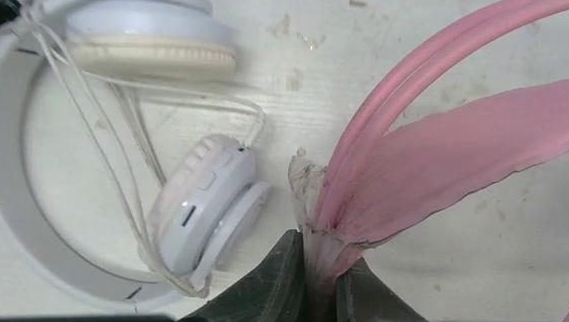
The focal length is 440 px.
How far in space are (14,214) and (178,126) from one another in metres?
0.116

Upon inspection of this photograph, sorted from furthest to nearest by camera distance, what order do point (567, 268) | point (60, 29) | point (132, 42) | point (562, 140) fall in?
1. point (567, 268)
2. point (60, 29)
3. point (132, 42)
4. point (562, 140)

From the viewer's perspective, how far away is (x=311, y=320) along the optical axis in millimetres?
104

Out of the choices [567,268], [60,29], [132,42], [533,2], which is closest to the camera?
[533,2]

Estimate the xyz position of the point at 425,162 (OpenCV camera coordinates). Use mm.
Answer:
(37, 0, 112)

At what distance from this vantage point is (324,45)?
1.007 feet

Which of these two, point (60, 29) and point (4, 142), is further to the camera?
point (4, 142)

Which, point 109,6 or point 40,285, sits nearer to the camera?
point 109,6

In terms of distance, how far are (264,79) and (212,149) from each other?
0.082m

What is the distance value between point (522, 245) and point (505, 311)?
0.051 m

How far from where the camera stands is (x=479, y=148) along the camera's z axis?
0.354 ft

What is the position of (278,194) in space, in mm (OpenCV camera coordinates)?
(-3, 24, 309)

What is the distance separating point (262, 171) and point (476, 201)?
156mm

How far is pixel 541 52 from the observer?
0.978 ft

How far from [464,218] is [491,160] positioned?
21.7 cm

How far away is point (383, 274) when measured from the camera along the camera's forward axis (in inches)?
11.98

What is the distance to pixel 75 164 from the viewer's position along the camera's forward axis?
0.316 meters

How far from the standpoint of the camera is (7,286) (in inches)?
12.55

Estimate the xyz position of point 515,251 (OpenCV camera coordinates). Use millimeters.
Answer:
(170, 66, 298)

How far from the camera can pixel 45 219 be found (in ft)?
1.049

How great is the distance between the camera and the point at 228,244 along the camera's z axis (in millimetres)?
248

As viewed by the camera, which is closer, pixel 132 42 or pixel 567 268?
pixel 132 42

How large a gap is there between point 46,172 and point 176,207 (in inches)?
5.28
